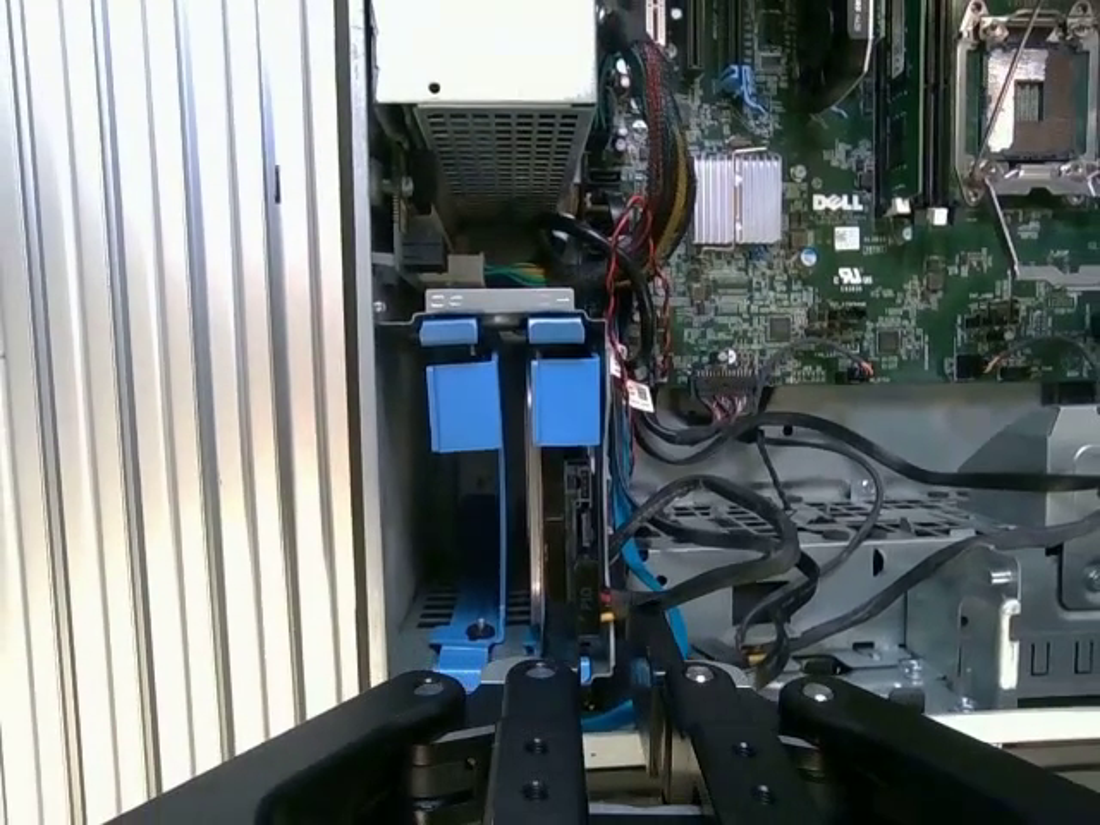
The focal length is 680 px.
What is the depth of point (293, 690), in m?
0.357
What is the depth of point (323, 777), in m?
0.085
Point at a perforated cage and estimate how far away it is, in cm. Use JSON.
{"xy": [506, 162], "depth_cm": 24.0}
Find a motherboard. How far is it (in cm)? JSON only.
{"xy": [903, 213], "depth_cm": 33.2}
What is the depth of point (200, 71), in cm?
33.9
